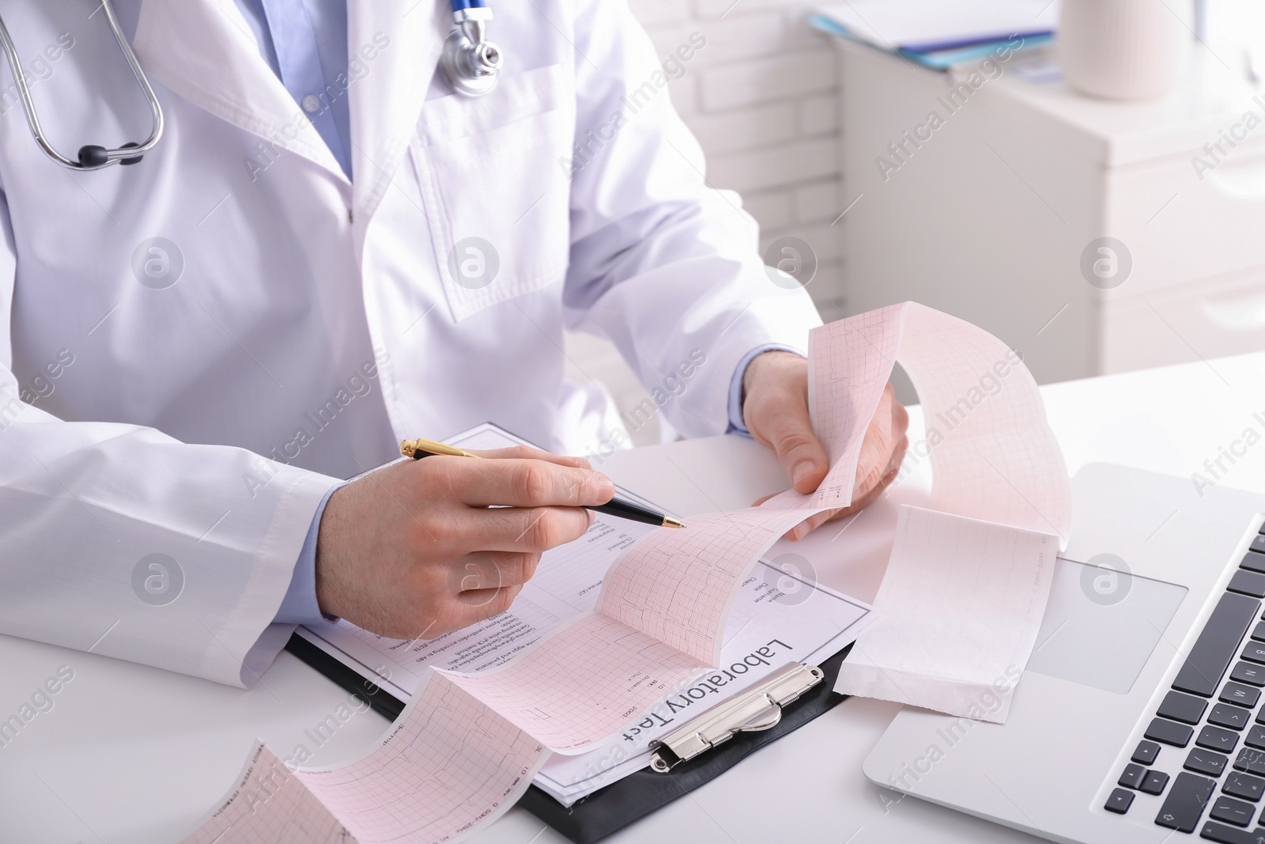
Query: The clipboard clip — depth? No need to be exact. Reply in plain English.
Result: About 0.73 m.
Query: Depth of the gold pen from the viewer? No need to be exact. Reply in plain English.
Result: Its depth is about 0.82 m.
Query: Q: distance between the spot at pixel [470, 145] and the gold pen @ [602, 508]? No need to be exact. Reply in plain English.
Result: roughly 0.36 m
